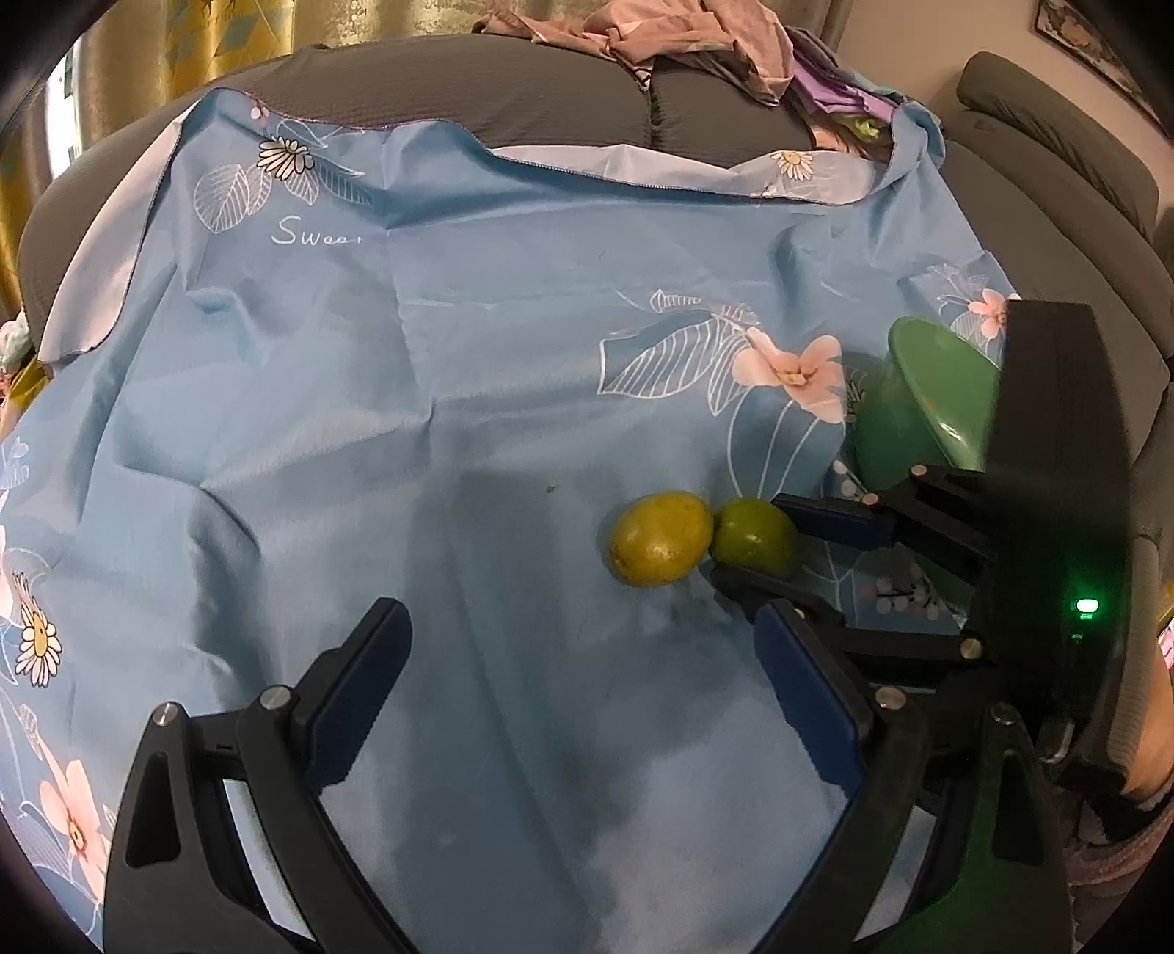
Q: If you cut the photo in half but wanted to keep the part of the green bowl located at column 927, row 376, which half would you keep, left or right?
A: Right
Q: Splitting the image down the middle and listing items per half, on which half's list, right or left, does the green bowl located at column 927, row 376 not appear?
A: Left
